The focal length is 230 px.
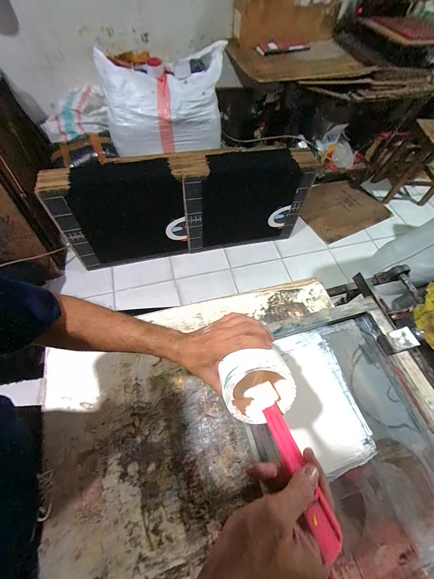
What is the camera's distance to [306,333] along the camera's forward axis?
63.3 cm

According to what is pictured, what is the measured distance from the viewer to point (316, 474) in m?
0.24

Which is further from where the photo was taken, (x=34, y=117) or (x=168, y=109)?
(x=34, y=117)

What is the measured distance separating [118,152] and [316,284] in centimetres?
128.5

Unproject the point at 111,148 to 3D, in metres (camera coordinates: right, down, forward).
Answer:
(-0.634, -0.846, 1.394)

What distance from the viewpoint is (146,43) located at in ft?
4.50

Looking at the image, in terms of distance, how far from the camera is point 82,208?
124.6 cm

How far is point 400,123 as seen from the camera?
1835mm

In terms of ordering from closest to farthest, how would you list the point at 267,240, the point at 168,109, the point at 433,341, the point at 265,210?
the point at 433,341
the point at 168,109
the point at 265,210
the point at 267,240

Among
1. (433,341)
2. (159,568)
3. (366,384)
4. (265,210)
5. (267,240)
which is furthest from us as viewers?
(267,240)

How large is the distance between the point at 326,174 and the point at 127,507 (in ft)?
8.10

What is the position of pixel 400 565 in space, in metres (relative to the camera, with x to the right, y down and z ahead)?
(0.342, 0.513, 0.432)

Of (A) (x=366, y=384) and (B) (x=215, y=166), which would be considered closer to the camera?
(A) (x=366, y=384)

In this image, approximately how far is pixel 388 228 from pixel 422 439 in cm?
193.3

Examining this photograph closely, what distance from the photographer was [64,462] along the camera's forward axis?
49.1cm

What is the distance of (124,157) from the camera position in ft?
4.11

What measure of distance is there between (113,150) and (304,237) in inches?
57.38

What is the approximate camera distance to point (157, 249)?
63.74 inches

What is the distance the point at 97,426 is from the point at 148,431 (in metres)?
0.12

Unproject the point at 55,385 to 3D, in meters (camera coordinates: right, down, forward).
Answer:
(-0.390, 0.231, 0.561)

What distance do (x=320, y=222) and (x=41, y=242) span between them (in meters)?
2.04

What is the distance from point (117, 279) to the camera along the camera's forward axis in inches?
66.46

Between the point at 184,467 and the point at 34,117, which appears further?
the point at 34,117
